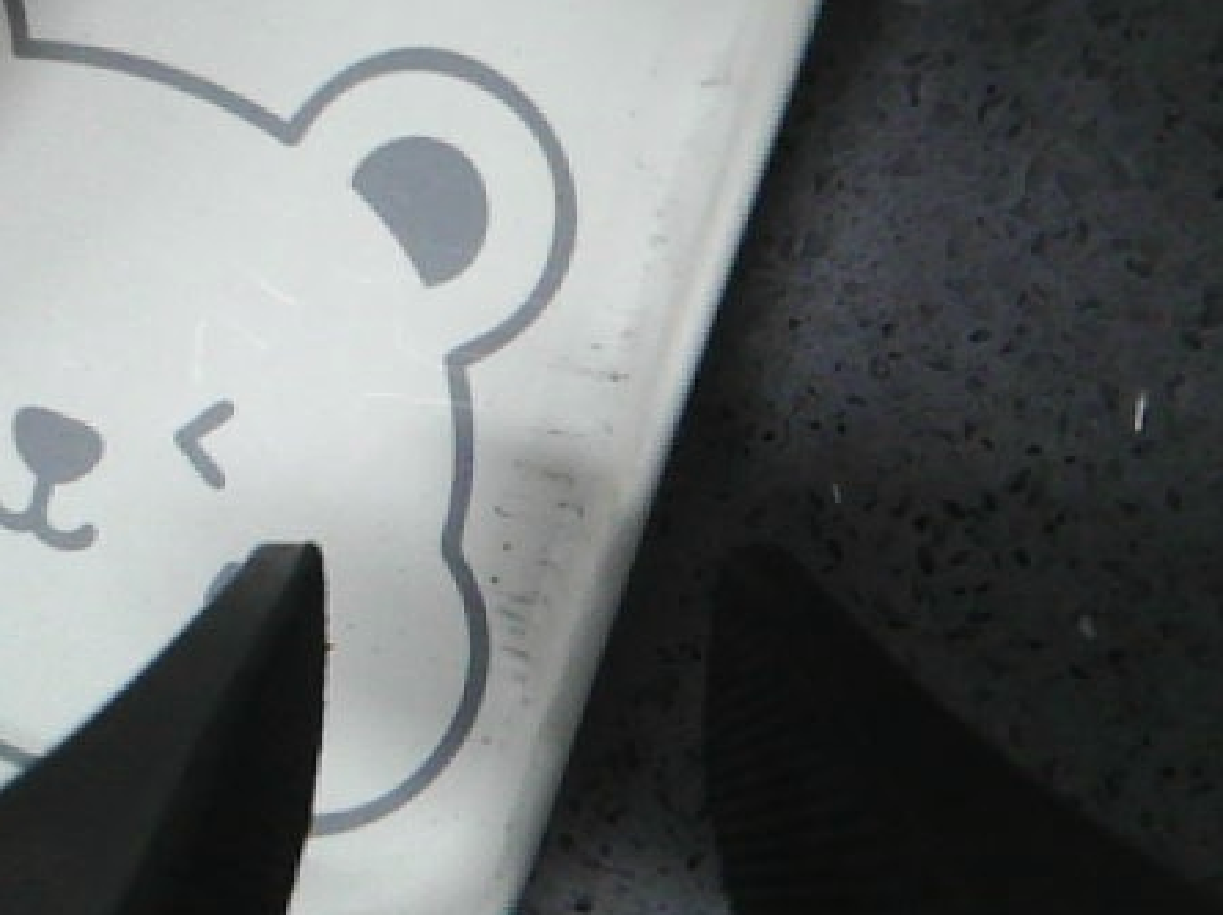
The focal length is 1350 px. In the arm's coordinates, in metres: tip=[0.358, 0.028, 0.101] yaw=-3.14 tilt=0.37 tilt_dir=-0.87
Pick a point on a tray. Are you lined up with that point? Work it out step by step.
Tray: pixel (259, 155)
Spot straight below the gripper: (577, 563)
Offset right in the image ≈ -0.039 m
Offset up in the image ≈ 0.044 m
Image right, in the arm's axes = (cos(yaw), sin(yaw)) = (cos(-3.14), sin(-3.14)) = (-1.000, -0.002)
Image up, in the arm's axes = (-sin(yaw), cos(yaw)) = (0.002, -1.000)
Move = offset right × image right + offset up × image up = -0.039 × (-1.000, -0.002) + 0.044 × (0.002, -1.000) = (0.039, -0.044) m
New position = tip + move = (0.358, 0.028) + (0.039, -0.044) = (0.397, -0.016) m
Distance to move = √(0.039² + (-0.044)²) = 0.059 m
Lined up (within 0.02 m)? 0.059 ≥ 0.02, so no
